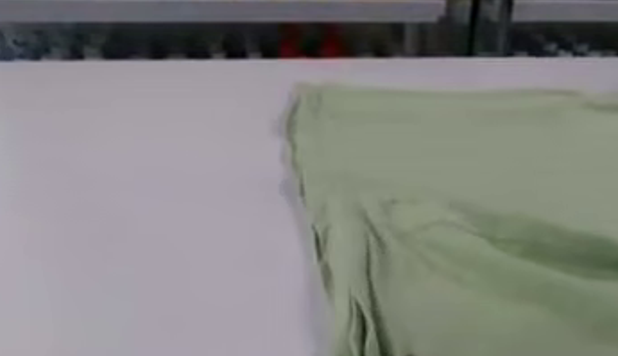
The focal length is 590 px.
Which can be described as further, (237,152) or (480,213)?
(237,152)

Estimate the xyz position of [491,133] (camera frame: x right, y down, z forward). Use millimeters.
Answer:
(129, -31, 410)

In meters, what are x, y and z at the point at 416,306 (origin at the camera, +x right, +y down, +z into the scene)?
(0.048, 0.058, 0.257)

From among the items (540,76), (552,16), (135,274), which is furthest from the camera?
(552,16)

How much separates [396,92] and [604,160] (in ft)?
0.541

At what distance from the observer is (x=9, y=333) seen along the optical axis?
24.7 centimetres

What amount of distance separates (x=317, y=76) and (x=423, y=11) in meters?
0.607

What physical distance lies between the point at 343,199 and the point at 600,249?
13.7cm

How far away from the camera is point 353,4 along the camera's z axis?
1.030 metres

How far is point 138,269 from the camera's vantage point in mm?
284

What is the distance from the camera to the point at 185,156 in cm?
38.3

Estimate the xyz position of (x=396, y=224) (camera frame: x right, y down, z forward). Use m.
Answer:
(0.046, 0.025, 0.306)

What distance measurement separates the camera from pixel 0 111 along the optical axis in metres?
0.436

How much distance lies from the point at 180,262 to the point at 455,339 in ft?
0.444

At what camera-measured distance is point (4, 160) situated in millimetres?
377

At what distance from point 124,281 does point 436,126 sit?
0.242 metres

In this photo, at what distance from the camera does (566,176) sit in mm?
356

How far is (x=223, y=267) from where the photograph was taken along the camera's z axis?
0.935ft

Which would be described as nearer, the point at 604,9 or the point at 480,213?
the point at 480,213

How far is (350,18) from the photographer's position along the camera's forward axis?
3.432 feet

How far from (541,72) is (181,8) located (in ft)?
2.147

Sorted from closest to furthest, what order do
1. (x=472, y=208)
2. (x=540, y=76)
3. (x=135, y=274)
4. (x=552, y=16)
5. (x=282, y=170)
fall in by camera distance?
(x=135, y=274) → (x=472, y=208) → (x=282, y=170) → (x=540, y=76) → (x=552, y=16)

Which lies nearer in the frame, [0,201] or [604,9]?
[0,201]
